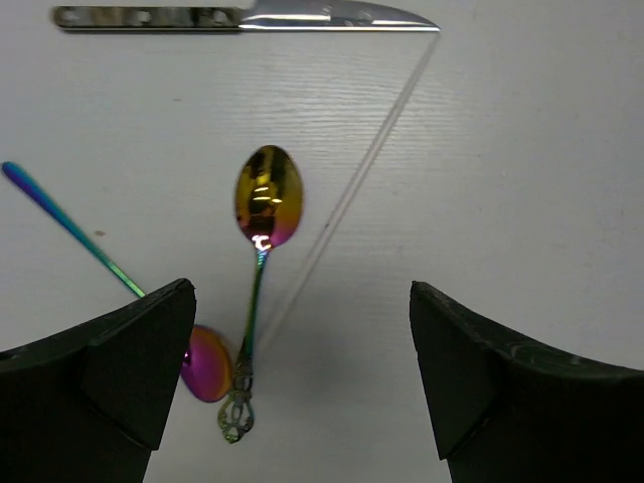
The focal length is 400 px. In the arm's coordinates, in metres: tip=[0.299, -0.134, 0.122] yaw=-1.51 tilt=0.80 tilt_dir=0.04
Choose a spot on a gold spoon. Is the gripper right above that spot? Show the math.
Gold spoon: at (269, 195)
Where the gripper would land: (304, 256)
Error right in the image ≈ -0.020 m
Error up in the image ≈ 0.038 m
Image right, in the arm's axes = (cos(yaw), sin(yaw)) = (cos(-1.51), sin(-1.51)) = (0.061, -0.998)
Image up, in the arm's axes = (-sin(yaw), cos(yaw)) = (0.998, 0.061)
Move = error right · image right + error up · image up = -0.020 · (0.061, -0.998) + 0.038 · (0.998, 0.061) = (0.037, 0.022) m
Target = tip + move = (0.299, -0.134) + (0.037, 0.022) = (0.336, -0.112) m
Length of the move = √(0.037² + 0.022²) = 0.043 m
Lined up (within 0.02 m)? 0.043 ≥ 0.02, so no
